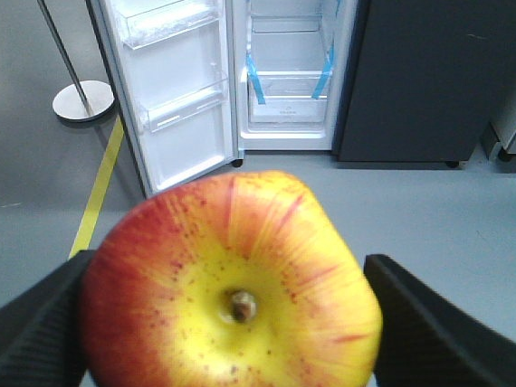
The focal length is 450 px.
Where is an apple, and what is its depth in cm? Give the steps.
Location: (227, 295)
Opposite edges: (81, 287), (368, 287)
Apparent size = 368 - 81 = 287 px
Real size ≈ 6.3 cm
Depth = focal length * real size / apparent size = 450 * 6.3 / 287 = 9.9 cm
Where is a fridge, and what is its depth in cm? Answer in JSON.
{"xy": [224, 61], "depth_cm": 132.4}
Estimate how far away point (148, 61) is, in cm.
118.3
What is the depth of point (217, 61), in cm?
132.0
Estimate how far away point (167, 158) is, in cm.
147.1
